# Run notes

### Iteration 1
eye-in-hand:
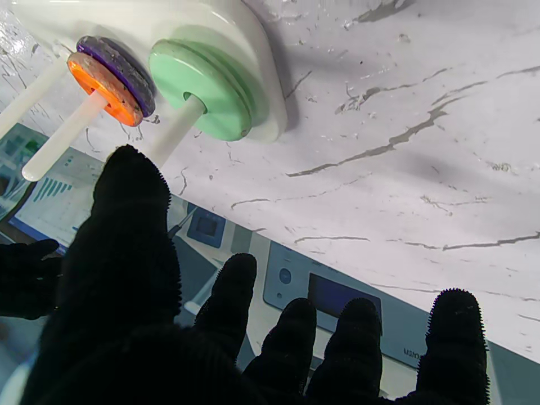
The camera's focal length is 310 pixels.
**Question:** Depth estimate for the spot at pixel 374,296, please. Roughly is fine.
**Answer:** 526 millimeters

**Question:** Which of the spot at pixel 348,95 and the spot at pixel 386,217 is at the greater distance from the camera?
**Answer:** The spot at pixel 386,217


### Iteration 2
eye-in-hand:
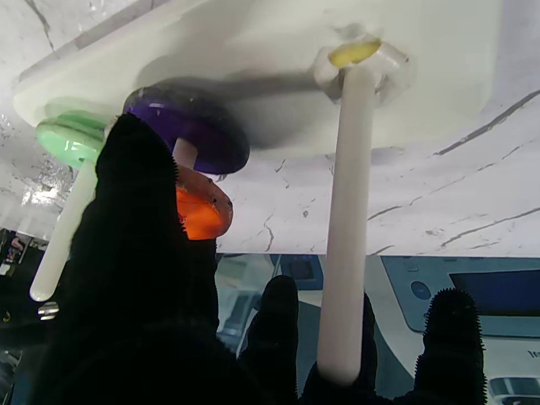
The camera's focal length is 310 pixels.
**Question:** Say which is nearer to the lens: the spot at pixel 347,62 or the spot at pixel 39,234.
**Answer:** The spot at pixel 347,62

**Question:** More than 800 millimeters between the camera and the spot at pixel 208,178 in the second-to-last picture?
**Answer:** No

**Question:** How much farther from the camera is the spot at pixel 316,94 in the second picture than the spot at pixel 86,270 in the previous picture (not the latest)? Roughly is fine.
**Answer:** 53 millimeters


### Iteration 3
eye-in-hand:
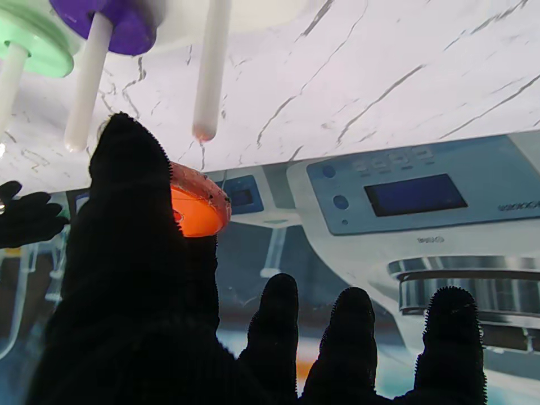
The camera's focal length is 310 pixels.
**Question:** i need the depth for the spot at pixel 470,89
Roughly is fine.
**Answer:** 226 millimeters

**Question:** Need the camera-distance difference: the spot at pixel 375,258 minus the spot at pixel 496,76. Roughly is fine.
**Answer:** 267 millimeters

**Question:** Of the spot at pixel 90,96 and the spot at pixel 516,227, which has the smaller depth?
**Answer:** The spot at pixel 90,96

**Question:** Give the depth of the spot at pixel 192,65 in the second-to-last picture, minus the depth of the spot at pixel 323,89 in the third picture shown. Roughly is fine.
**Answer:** -135 millimeters


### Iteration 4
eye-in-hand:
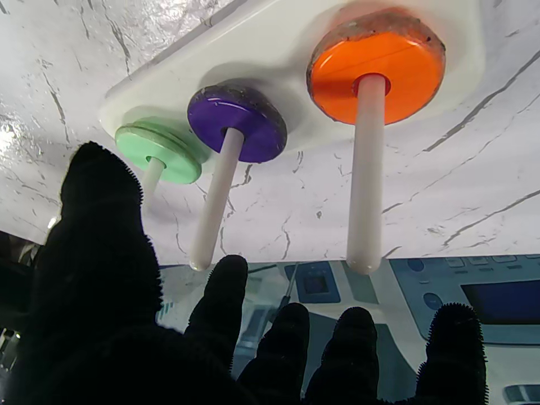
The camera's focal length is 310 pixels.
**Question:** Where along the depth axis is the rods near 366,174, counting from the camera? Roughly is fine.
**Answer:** 103 millimeters

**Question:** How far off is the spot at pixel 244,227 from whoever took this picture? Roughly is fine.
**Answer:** 358 millimeters

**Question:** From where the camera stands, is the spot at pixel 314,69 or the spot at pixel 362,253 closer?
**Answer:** The spot at pixel 362,253

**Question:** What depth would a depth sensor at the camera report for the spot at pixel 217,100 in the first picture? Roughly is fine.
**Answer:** 144 millimeters


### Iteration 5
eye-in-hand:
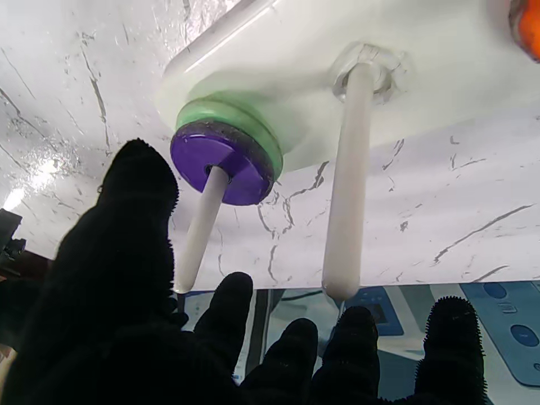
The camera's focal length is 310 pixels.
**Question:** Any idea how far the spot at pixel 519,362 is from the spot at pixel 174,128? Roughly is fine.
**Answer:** 477 millimeters

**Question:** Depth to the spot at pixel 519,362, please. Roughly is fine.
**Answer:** 371 millimeters

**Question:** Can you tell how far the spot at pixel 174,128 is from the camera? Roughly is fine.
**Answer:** 176 millimeters

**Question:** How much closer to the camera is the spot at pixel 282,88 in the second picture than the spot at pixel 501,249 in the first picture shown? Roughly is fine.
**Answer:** 53 millimeters

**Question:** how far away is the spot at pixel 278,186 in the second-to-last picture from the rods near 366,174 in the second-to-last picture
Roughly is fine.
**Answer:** 156 millimeters

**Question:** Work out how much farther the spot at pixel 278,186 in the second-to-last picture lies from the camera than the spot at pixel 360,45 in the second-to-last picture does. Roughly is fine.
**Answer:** 149 millimeters

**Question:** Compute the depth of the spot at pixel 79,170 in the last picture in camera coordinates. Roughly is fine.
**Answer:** 276 millimeters

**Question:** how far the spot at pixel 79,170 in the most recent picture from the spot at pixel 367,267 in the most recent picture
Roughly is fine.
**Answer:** 288 millimeters

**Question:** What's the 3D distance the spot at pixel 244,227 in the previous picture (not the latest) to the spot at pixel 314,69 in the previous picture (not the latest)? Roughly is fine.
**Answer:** 256 millimeters

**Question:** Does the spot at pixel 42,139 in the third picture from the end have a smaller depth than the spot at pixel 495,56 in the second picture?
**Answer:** No

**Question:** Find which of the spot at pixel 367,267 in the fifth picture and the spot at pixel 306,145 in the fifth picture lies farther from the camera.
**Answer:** The spot at pixel 367,267 in the fifth picture

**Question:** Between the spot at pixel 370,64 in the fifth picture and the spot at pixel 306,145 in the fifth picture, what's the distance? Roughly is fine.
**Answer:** 56 millimeters

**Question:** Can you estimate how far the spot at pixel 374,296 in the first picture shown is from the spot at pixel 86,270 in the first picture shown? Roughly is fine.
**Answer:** 533 millimeters

